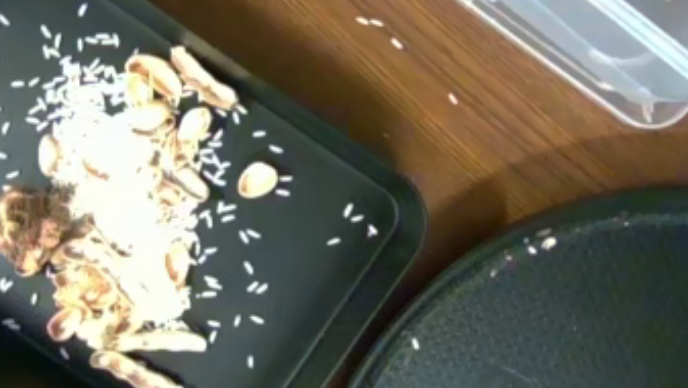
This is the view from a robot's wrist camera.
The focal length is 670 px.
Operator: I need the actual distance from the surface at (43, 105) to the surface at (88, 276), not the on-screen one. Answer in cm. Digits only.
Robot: 9
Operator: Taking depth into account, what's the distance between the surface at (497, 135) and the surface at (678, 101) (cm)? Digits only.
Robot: 9
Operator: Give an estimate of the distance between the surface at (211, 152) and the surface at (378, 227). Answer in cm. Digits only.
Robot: 9
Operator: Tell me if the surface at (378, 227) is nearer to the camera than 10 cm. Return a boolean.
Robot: False
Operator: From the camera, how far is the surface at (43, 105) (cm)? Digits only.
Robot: 33
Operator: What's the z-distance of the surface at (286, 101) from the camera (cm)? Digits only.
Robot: 32
